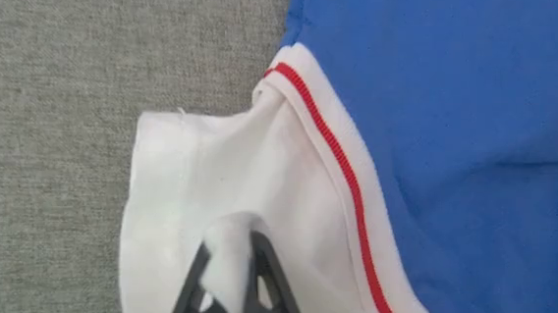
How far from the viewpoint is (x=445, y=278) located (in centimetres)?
16.9

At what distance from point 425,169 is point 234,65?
7.6cm

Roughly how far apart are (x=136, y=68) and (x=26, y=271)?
0.07 m

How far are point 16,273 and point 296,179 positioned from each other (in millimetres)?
88

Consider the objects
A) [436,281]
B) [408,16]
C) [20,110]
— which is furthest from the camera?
[408,16]

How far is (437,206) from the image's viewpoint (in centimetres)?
17.6

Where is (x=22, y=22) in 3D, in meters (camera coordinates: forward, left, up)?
(0.149, 0.080, 0.042)

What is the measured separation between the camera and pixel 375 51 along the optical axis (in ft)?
0.60

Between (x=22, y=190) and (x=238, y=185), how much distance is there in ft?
0.21

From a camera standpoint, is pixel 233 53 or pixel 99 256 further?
pixel 233 53

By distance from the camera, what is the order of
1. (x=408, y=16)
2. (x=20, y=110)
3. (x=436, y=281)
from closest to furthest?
(x=20, y=110)
(x=436, y=281)
(x=408, y=16)

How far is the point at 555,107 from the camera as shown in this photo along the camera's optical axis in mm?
192

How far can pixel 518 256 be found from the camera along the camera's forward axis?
18.1cm

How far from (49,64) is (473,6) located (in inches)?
6.44

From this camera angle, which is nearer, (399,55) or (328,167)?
(328,167)

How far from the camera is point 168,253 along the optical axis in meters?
0.14

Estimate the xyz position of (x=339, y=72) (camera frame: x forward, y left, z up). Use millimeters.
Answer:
(174, -21, 30)

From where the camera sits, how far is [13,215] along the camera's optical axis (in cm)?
13.7

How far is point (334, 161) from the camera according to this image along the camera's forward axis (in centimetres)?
16.0

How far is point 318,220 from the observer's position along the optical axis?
0.16 m

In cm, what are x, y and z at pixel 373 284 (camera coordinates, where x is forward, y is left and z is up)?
(15.7, -3.0, -4.1)
